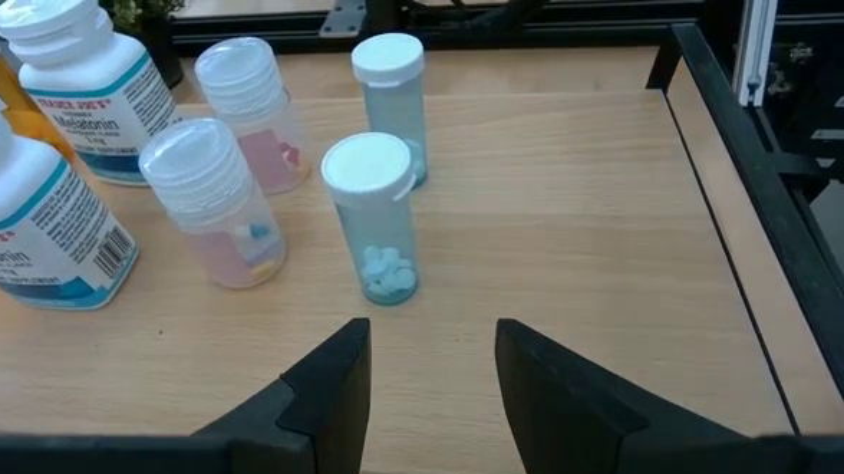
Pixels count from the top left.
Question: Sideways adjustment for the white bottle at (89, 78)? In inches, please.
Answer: About 5.2 in to the left.

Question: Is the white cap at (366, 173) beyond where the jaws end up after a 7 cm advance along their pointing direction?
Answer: no

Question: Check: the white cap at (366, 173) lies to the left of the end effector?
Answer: yes

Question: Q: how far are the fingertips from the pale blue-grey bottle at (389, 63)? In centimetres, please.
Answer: About 10.4 cm.

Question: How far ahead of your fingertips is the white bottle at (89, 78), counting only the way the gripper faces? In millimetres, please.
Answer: About 105 mm along the axis.

